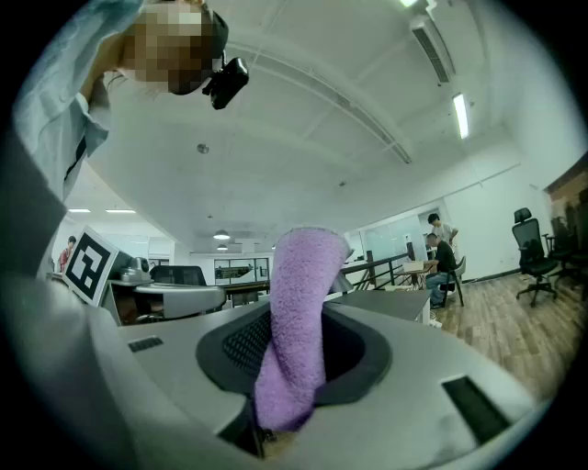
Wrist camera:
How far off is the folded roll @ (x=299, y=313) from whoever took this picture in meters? About 0.08 metres.
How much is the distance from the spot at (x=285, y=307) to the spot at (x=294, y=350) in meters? About 0.03 metres.
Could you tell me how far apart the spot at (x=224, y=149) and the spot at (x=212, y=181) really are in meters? About 1.00 metres.
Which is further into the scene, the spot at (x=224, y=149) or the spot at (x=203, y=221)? The spot at (x=203, y=221).
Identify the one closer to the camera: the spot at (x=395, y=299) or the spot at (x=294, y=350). The spot at (x=294, y=350).
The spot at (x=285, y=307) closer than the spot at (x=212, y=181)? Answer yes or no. Yes.
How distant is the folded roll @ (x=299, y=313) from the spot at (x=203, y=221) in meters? About 5.40 metres.
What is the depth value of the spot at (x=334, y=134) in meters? About 2.40 metres.
